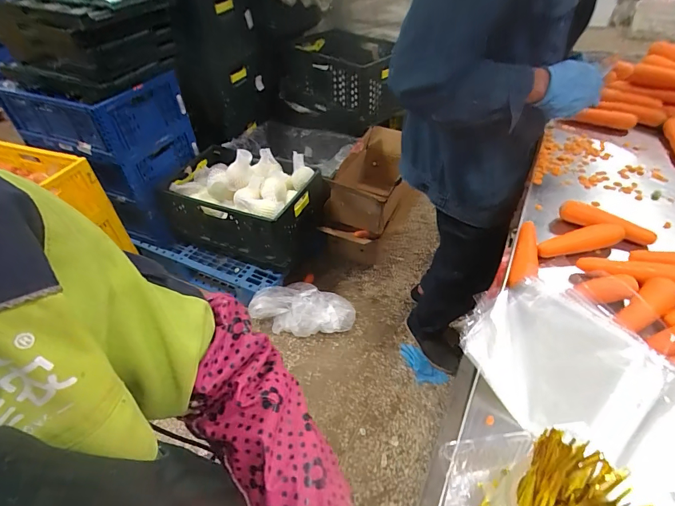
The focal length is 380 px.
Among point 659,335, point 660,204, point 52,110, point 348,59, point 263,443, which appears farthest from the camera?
point 348,59

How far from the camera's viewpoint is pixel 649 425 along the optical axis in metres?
0.442

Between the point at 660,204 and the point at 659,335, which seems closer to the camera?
the point at 659,335

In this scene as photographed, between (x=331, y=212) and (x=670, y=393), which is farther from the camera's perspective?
(x=331, y=212)

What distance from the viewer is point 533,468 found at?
39.2 cm

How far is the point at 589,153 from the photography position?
2.996ft

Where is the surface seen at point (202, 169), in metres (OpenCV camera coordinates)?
(-0.599, -0.373, 1.708)

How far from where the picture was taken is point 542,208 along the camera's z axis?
78.6cm

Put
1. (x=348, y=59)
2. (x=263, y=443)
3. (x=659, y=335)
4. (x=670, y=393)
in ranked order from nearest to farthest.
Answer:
(x=263, y=443)
(x=670, y=393)
(x=659, y=335)
(x=348, y=59)

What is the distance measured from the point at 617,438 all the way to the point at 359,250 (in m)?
1.361

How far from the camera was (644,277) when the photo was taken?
0.606 m

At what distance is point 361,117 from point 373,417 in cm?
128.0

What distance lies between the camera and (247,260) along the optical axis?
1.614 m

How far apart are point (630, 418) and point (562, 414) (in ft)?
0.230

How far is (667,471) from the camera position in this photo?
41.3 cm

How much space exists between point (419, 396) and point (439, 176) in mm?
780

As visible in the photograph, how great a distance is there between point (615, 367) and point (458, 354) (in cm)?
96.9

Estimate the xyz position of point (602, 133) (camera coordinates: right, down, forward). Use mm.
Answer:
(668, -302, 968)

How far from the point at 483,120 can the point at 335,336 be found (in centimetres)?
105.5

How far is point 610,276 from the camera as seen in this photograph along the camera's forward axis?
59.9 centimetres

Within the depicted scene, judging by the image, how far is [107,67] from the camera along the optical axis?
1.279 meters

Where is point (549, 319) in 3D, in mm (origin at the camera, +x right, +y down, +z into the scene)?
(305, 96, 552)

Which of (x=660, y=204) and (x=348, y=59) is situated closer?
(x=660, y=204)
